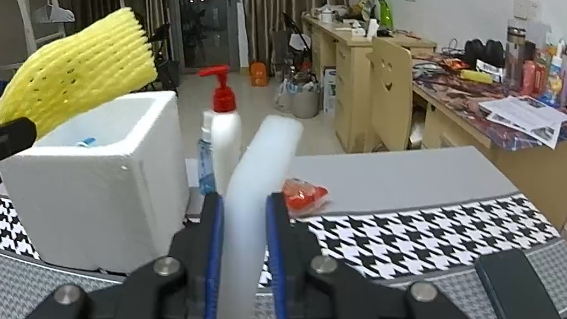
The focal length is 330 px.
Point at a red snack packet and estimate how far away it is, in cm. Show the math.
Pixel: (304, 198)
Edge pixels: (302, 180), (310, 213)
Apparent size = sqrt((310 - 302)**2 + (213 - 180)**2) = 34 px
True size ~ 4.6 cm
Distance from the camera = focal length * true size / apparent size = 330 * 4.6 / 34 = 44.6 cm
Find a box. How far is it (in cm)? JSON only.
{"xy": [106, 205], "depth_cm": 28.2}
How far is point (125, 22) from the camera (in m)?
0.18
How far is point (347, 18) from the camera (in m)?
2.70
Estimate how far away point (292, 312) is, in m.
0.07
